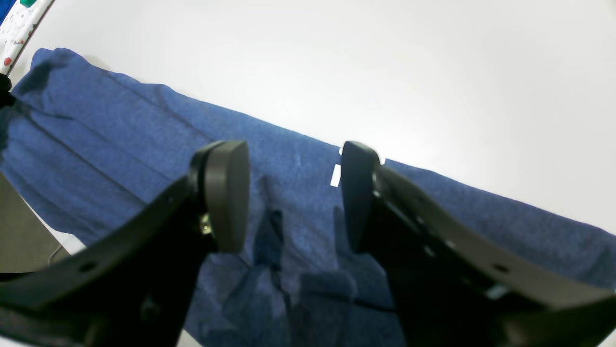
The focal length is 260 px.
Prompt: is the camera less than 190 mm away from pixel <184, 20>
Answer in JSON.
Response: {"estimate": false}

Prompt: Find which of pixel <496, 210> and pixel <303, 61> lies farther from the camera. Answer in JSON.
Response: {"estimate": "pixel <303, 61>"}

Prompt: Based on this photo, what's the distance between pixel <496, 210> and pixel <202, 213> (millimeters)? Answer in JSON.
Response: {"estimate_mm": 197}

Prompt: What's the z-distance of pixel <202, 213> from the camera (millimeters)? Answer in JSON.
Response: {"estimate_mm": 83}

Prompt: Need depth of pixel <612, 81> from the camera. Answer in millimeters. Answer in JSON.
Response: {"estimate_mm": 191}

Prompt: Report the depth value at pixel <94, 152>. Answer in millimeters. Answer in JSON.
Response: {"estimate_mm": 283}

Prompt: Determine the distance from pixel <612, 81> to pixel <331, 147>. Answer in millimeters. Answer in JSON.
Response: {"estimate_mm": 214}

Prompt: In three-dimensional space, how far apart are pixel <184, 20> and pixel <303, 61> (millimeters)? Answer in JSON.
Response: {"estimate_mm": 162}

